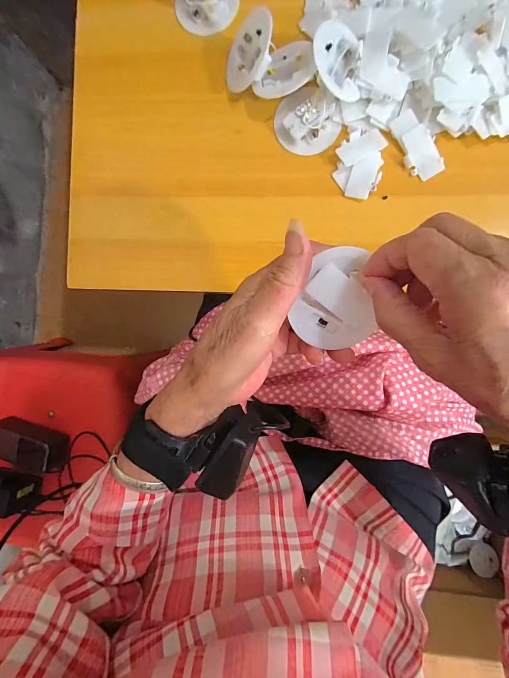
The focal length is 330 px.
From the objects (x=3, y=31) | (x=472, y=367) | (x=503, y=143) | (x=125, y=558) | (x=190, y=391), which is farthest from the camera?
(x=3, y=31)

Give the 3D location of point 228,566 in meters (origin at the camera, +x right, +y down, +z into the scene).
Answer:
(-0.020, 0.182, 0.260)

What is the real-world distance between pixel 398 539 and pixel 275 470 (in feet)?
0.491

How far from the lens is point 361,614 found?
256mm

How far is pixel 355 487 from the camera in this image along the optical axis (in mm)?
344

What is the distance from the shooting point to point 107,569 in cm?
24.1

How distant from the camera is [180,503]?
0.315 metres

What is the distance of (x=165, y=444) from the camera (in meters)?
0.209

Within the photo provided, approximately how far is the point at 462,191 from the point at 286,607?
383 millimetres

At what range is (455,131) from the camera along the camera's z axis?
0.992ft

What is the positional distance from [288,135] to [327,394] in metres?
0.264

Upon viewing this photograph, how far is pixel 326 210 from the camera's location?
1.089ft

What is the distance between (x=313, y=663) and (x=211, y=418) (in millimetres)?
136

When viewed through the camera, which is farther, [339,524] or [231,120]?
[231,120]

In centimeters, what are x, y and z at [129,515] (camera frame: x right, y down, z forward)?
(-9.2, 12.9, 23.8)

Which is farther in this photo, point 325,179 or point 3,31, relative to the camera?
point 3,31

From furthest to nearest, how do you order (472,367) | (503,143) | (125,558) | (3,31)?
(3,31) → (503,143) → (125,558) → (472,367)

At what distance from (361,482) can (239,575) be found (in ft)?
0.519

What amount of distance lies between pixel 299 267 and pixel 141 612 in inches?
10.96

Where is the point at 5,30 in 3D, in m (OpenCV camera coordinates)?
(-0.545, -0.675, 0.713)

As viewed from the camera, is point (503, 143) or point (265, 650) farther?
point (503, 143)

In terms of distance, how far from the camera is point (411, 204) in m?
0.324

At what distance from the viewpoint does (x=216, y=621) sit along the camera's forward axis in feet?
0.686
